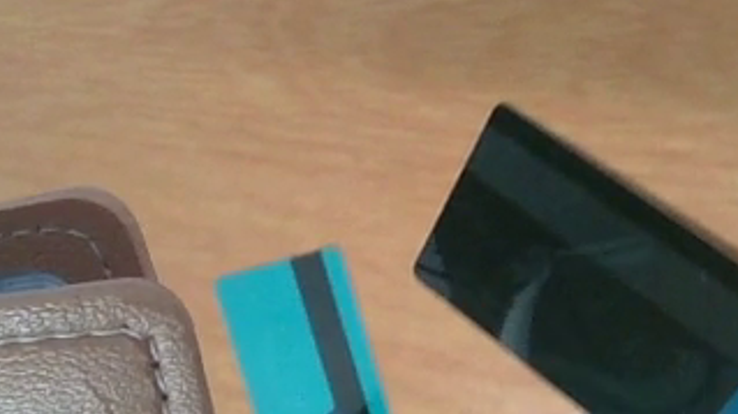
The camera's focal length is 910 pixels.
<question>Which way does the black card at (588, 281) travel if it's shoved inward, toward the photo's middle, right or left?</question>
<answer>Left.</answer>
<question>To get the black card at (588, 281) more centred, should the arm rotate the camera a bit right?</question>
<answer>Yes.</answer>
